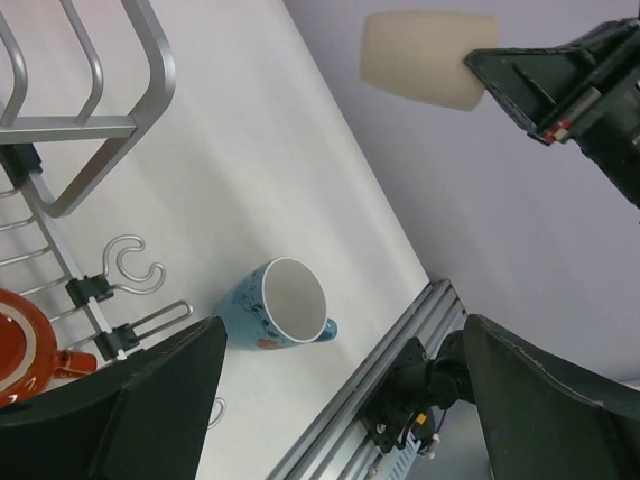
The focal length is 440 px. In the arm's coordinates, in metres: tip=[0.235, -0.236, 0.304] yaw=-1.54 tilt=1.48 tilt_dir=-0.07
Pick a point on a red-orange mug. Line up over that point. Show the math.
Red-orange mug: at (18, 358)
Going straight down, the gripper lands at: (61, 438)
Error right in the picture ~ -0.060 m
Error up in the picture ~ 0.018 m
Picture right, in the arm's axes = (cos(yaw), sin(yaw)) = (cos(-1.54), sin(-1.54)) = (0.031, -1.000)
Picture up, in the arm's axes = (-sin(yaw), cos(yaw)) = (1.000, 0.031)
Move = error right * picture right + error up * picture up = -0.060 * (0.031, -1.000) + 0.018 * (1.000, 0.031) = (0.016, 0.061) m
New position = tip + move = (0.235, -0.236) + (0.016, 0.061) = (0.251, -0.175) m
Length of the move = sqrt(0.016**2 + 0.061**2) = 0.063 m
Already lined up (within 0.02 m)? 0.063 >= 0.02, so no
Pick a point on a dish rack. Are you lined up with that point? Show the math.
Dish rack: at (24, 257)
Going straight down, the gripper lands at: (61, 438)
Error right in the picture ~ -0.071 m
Error up in the picture ~ 0.113 m
Picture right, in the arm's axes = (cos(yaw), sin(yaw)) = (cos(-1.54), sin(-1.54)) = (0.031, -1.000)
Picture up, in the arm's axes = (-sin(yaw), cos(yaw)) = (1.000, 0.031)
Move = error right * picture right + error up * picture up = -0.071 * (0.031, -1.000) + 0.113 * (1.000, 0.031) = (0.111, 0.075) m
New position = tip + move = (0.235, -0.236) + (0.111, 0.075) = (0.346, -0.161) m
Length of the move = sqrt(0.111**2 + 0.075**2) = 0.134 m
Lined up (within 0.02 m)? 0.134 >= 0.02, so no
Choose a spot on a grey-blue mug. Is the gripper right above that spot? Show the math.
Grey-blue mug: at (285, 288)
Going straight down, the gripper lands at: (61, 438)
Error right in the picture ~ 0.136 m
Error up in the picture ~ 0.153 m
Picture right, in the arm's axes = (cos(yaw), sin(yaw)) = (cos(-1.54), sin(-1.54)) = (0.031, -1.000)
Picture up, in the arm's axes = (-sin(yaw), cos(yaw)) = (1.000, 0.031)
Move = error right * picture right + error up * picture up = 0.136 * (0.031, -1.000) + 0.153 * (1.000, 0.031) = (0.157, -0.131) m
New position = tip + move = (0.235, -0.236) + (0.157, -0.131) = (0.392, -0.367) m
Length of the move = sqrt(0.157**2 + (-0.131)**2) = 0.204 m
Lined up (within 0.02 m)? 0.204 >= 0.02, so no
